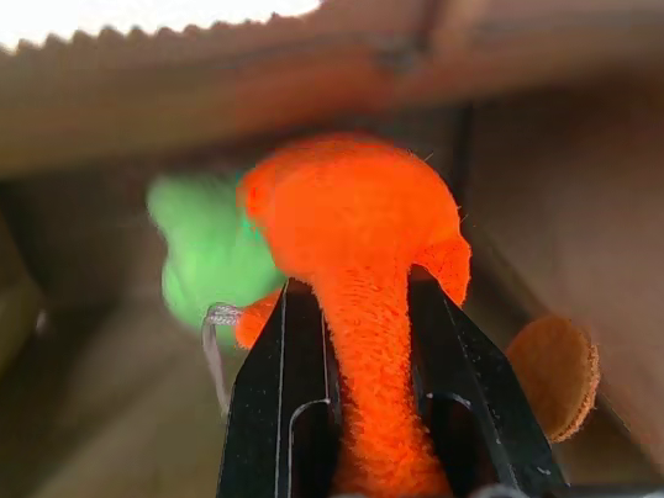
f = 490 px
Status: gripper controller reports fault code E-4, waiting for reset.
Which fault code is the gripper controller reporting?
Fault code E-4

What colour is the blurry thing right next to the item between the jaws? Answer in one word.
Green

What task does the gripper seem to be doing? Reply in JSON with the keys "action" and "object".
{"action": "gripping", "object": "fuzzy orange item"}

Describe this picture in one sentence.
A black gripper holds a fuzzy bright orange object, with a blurry green object beside it and what looks like the inside of a brown box around them.

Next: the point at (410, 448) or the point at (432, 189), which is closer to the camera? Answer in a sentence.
The point at (410, 448) is closer to the camera.

